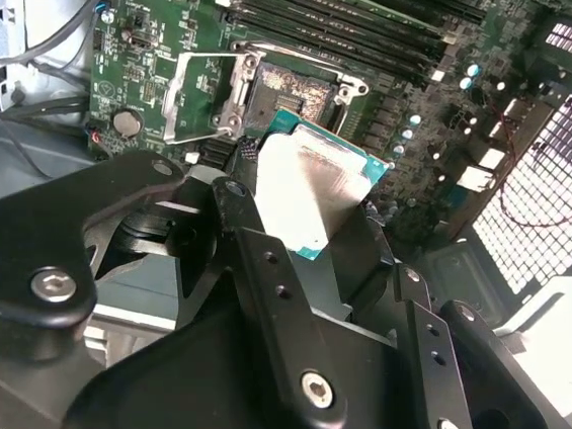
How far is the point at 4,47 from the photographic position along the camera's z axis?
198mm

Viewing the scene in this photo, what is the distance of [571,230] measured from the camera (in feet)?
0.762

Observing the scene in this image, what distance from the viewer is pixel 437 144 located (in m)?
0.318

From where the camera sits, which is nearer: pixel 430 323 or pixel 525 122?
pixel 430 323

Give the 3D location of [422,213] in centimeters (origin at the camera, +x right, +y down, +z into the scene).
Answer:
(12.0, 0.0, 35.7)

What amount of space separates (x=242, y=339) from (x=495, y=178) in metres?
0.287

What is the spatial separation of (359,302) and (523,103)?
9.51 inches

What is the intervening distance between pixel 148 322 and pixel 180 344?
166 mm

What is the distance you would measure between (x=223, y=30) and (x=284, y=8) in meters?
0.044

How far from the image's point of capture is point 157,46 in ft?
0.902

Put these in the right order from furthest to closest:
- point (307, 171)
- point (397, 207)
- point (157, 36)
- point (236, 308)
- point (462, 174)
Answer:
point (397, 207), point (462, 174), point (157, 36), point (307, 171), point (236, 308)

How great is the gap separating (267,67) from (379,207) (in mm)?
154

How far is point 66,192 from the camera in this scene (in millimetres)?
79

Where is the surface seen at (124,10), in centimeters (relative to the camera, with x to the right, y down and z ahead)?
(-10.7, -13.5, 26.2)

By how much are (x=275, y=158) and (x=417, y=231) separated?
0.264 m

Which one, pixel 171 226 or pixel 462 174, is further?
pixel 462 174

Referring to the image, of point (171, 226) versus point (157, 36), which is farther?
point (157, 36)

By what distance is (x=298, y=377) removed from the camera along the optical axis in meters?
0.062

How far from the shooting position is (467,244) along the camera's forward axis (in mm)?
315

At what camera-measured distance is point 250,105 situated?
296mm

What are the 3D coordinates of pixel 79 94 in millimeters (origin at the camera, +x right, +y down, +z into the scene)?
(-163, -95, 311)

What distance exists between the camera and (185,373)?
2.45 inches

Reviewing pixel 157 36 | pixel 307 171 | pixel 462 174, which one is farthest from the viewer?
pixel 462 174
